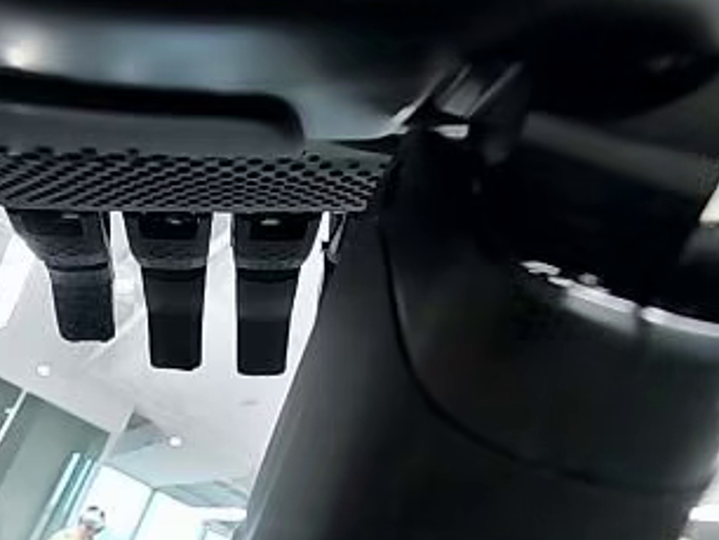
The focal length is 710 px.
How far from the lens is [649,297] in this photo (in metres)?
0.06

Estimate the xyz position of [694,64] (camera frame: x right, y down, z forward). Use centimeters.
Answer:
(2.3, -1.4, 5.5)

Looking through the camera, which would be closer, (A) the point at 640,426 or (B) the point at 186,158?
(A) the point at 640,426

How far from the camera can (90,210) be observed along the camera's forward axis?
0.344ft

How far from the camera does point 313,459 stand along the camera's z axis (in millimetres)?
63

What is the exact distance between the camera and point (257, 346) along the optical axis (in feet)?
0.64

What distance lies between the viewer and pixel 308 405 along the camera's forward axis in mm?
65

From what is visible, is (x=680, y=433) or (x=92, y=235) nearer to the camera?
(x=680, y=433)

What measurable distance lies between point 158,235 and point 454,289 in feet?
0.32

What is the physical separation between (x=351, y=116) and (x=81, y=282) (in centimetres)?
11.8

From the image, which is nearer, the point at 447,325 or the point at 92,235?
the point at 447,325

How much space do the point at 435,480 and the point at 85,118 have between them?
4.3 centimetres

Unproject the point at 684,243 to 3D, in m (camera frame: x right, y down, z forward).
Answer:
(0.023, -0.002, 0.058)

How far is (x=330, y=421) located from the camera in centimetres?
6.1

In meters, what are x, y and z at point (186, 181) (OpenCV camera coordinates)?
(-0.022, -0.011, 0.090)

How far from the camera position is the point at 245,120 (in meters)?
0.06

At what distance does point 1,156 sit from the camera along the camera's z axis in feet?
0.25

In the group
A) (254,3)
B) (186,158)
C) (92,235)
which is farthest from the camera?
(92,235)

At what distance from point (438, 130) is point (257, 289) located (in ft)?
0.38

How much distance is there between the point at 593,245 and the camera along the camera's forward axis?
0.06 meters

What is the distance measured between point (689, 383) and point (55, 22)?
51 millimetres

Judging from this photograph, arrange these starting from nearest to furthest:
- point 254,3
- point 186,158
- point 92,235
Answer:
point 254,3 → point 186,158 → point 92,235

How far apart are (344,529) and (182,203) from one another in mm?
55
